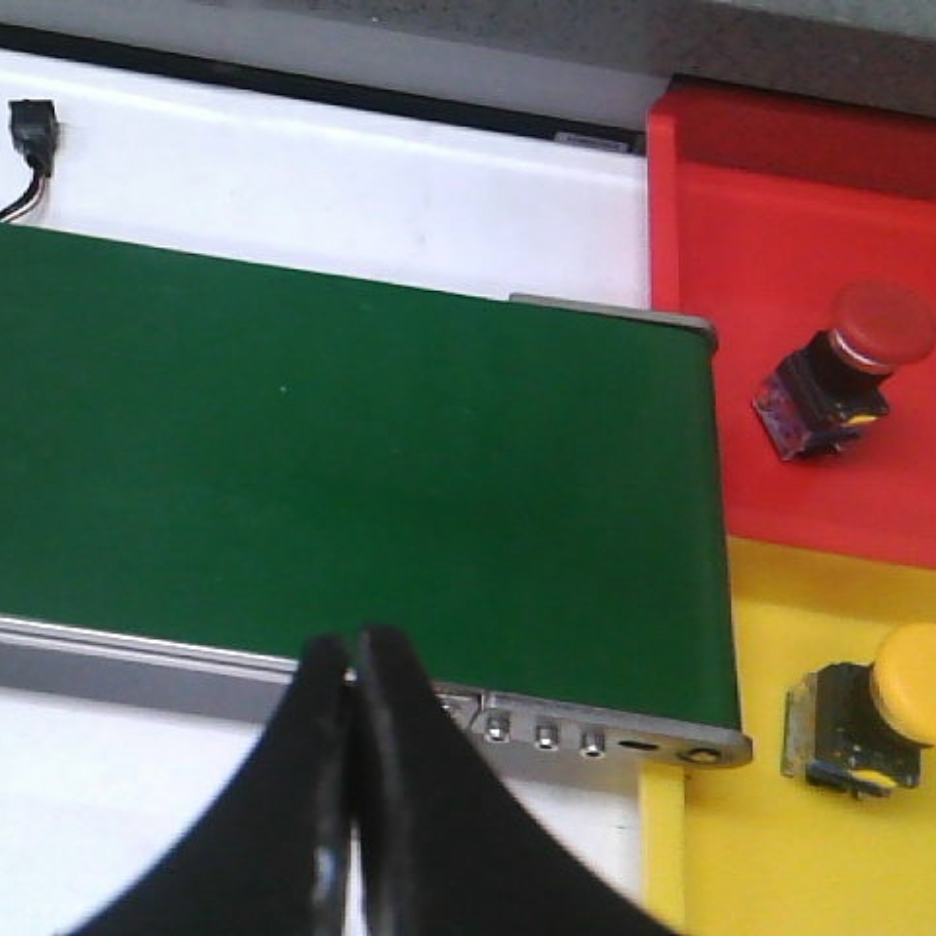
Q: Between saying the yellow button at 927,667 is on the photo's right and saying it is on the photo's left, which is the mistake, the second or the first?
A. the second
B. the first
A: A. the second
Q: Between the red button at 888,322 and the image centre, which has the smaller pixel x-coordinate, the centre or the object?
A. the centre
B. the object
A: A. the centre
